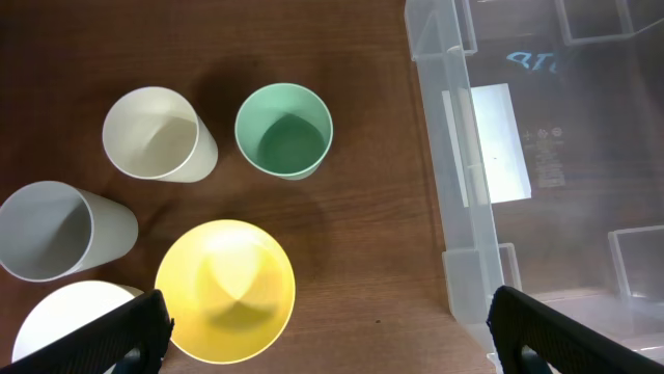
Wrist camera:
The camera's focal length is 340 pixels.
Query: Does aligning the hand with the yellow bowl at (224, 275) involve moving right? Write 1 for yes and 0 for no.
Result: 0
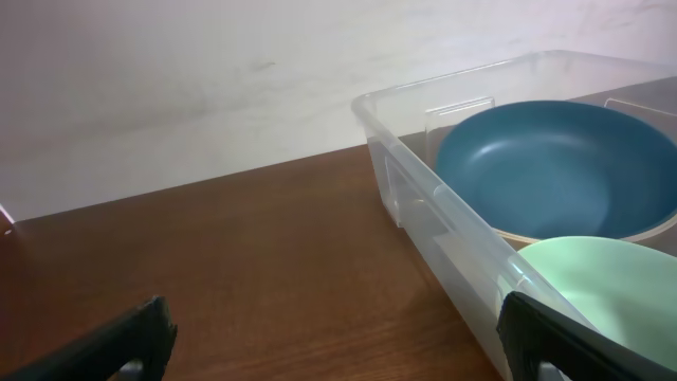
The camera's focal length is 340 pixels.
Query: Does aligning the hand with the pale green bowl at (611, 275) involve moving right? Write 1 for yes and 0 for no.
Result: 1
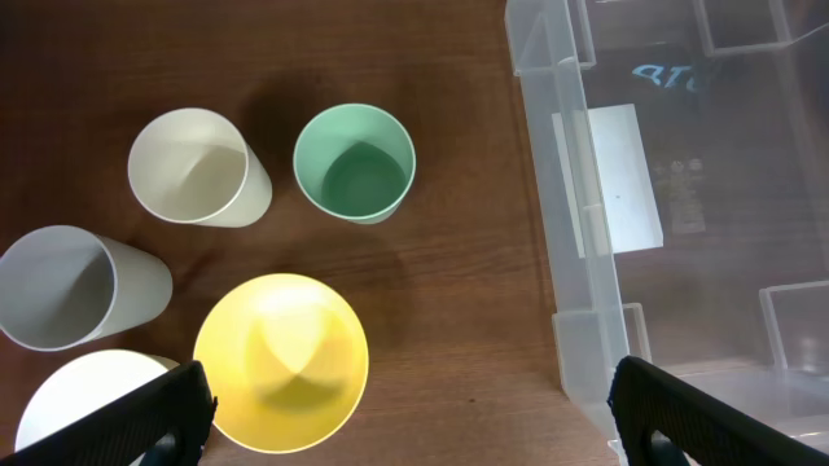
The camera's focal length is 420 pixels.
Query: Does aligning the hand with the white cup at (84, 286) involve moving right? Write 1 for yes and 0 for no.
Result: 0
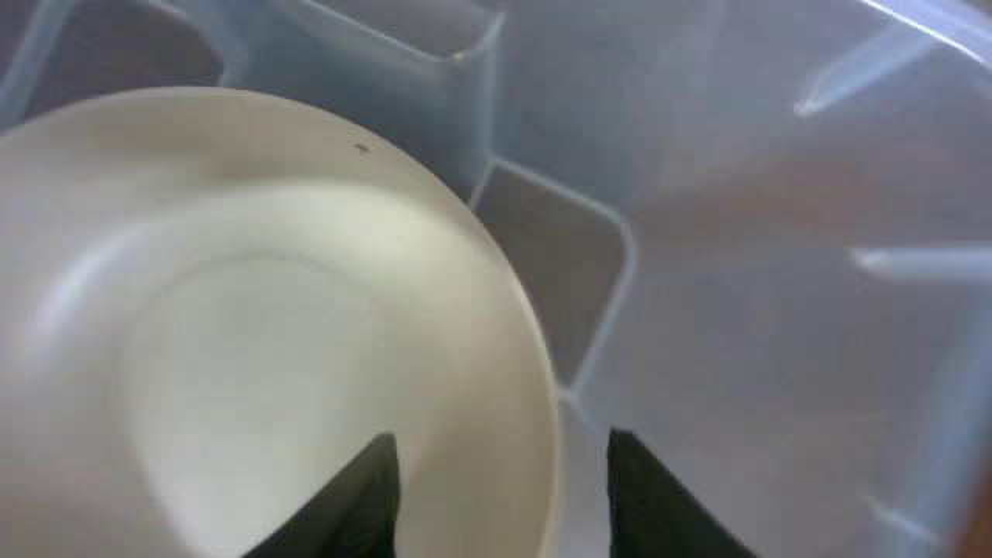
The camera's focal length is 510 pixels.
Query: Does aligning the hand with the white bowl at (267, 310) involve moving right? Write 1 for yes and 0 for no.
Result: 0
